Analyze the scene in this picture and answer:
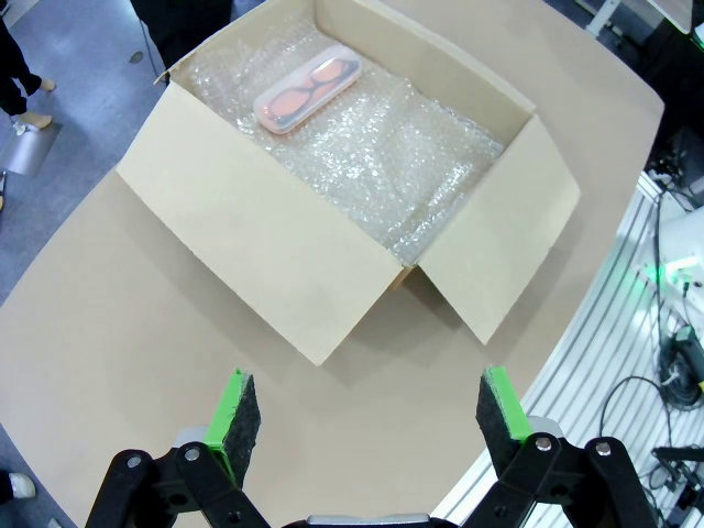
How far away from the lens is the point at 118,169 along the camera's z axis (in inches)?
16.60

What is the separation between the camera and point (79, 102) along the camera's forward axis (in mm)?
1501

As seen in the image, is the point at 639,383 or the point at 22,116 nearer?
the point at 639,383

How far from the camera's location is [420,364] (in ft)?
1.43

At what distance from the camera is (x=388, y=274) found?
35.6 cm

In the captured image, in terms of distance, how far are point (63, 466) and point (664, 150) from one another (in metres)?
2.55

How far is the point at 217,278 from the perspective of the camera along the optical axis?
44.5 cm

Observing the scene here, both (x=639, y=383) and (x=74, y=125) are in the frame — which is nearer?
(x=639, y=383)

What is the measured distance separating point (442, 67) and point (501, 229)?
0.752 ft

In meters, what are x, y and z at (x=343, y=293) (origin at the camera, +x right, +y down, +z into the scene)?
(-0.007, 0.021, 0.366)

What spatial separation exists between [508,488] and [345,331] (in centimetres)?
29.5

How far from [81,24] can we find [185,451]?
8.761ft

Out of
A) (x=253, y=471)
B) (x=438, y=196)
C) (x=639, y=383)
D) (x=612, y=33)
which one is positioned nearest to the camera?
(x=253, y=471)

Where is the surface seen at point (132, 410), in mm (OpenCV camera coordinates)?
(-255, 164, 396)

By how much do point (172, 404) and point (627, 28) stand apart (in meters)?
3.07

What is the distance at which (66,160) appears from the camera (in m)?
1.43

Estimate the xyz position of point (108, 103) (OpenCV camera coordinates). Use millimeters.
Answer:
(-1129, -770, 1496)

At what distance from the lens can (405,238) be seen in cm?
45.6

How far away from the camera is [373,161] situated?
0.48m

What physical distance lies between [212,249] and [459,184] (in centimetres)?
30.6

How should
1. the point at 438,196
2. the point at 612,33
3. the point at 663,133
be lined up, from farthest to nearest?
the point at 612,33 → the point at 663,133 → the point at 438,196

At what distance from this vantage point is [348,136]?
0.49 meters

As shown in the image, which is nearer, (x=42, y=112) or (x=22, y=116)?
(x=22, y=116)
